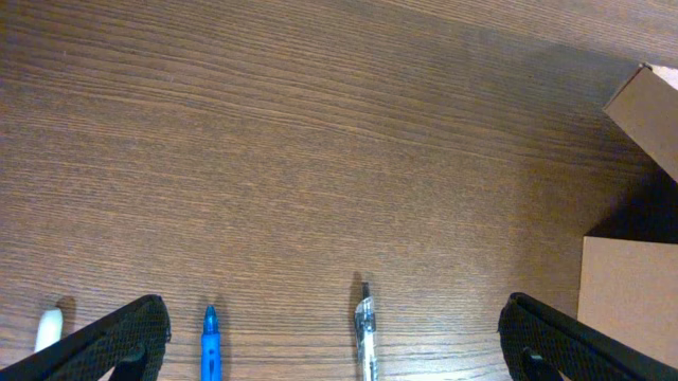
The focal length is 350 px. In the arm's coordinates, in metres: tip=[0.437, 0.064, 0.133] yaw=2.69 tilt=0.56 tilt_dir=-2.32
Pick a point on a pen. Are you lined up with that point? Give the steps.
Pen: at (366, 319)
Where the gripper would land: (300, 255)
Offset right in the picture ≈ 0.046 m
Offset up in the picture ≈ -0.043 m
Picture right, in the arm's axes = (cos(yaw), sin(yaw)) = (cos(2.69), sin(2.69)) = (-0.900, 0.436)
Picture up, in the arm's axes = (-sin(yaw), cos(yaw)) = (-0.436, -0.900)
Move = offset right * picture right + offset up * picture up = 0.046 * (-0.900, 0.436) + (-0.043) * (-0.436, -0.900) = (-0.023, 0.059) m
Goal = tip + move = (0.437, 0.064) + (-0.023, 0.059) = (0.414, 0.123) m
Distance to move = sqrt((-0.023)^2 + 0.059^2) = 0.063 m
Lined up (within 0.02 m)? 0.063 >= 0.02, so no
